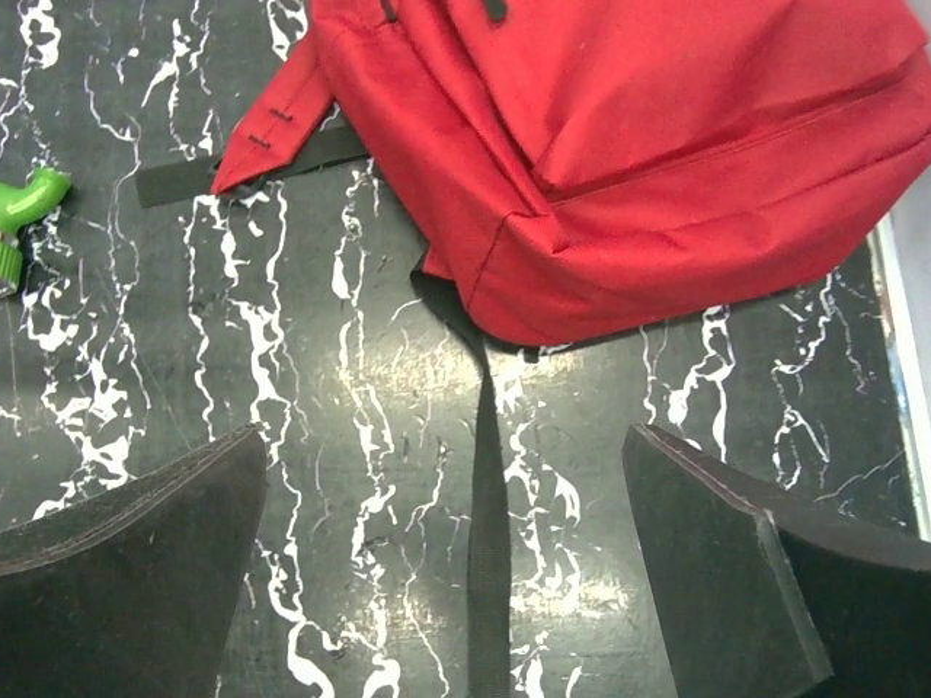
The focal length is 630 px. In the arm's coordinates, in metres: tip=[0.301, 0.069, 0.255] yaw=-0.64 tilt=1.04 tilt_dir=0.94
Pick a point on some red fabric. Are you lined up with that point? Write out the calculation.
Red fabric: at (648, 156)
Where the gripper would land, going straight down: (450, 451)
Error right in the image ≈ 0.103 m
Error up in the image ≈ 0.148 m
Image right, in the arm's axes = (cos(yaw), sin(yaw)) = (cos(-0.64), sin(-0.64)) = (0.802, -0.597)
Image up, in the arm's axes = (-sin(yaw), cos(yaw)) = (0.597, 0.802)
Move = error right * image right + error up * image up = 0.103 * (0.802, -0.597) + 0.148 * (0.597, 0.802) = (0.171, 0.057) m
New position = tip + move = (0.301, 0.069) + (0.171, 0.057) = (0.472, 0.126) m
Distance to move = sqrt(0.171^2 + 0.057^2) = 0.180 m
Lined up (within 0.02 m)? 0.180 >= 0.02, so no
